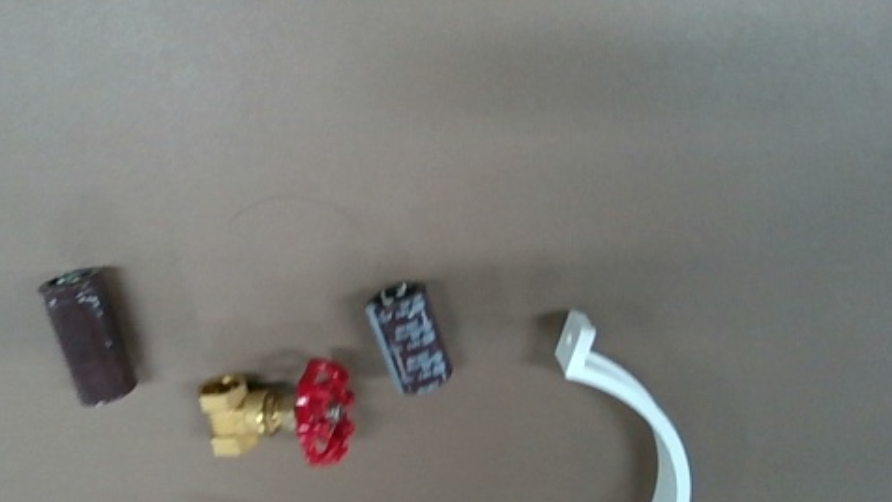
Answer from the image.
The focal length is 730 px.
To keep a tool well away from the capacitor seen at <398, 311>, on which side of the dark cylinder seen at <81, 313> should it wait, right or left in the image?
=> left
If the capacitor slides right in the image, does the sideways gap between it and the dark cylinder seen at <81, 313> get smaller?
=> no
